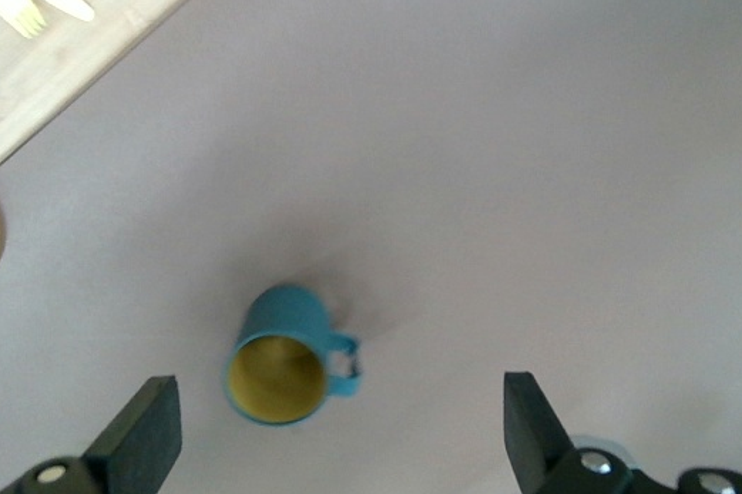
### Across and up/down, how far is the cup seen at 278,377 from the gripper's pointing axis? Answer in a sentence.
Go 7.4 centimeters left and 15.1 centimeters down.

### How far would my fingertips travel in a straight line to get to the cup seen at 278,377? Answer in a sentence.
The cup seen at 278,377 is 35.2 centimeters away.

